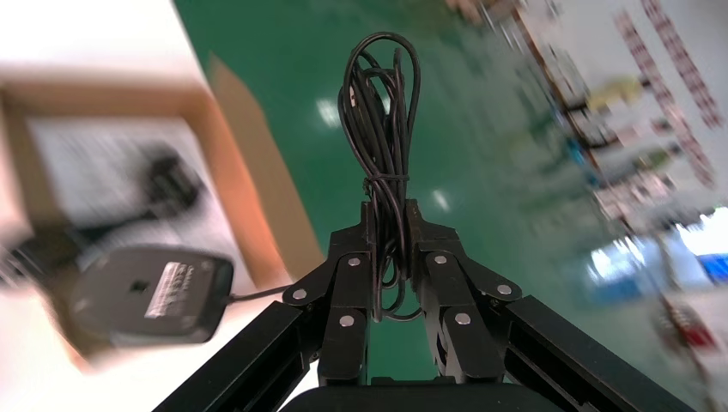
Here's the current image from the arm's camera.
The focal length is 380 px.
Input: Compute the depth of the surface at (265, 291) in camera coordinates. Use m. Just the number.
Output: 0.43
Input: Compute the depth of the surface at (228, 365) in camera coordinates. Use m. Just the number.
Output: 0.08
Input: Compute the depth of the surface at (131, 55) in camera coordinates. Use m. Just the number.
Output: 0.44
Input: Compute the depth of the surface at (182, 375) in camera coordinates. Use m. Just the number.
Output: 0.36
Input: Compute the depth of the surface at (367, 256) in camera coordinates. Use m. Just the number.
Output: 0.12
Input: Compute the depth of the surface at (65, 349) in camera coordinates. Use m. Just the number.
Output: 0.30
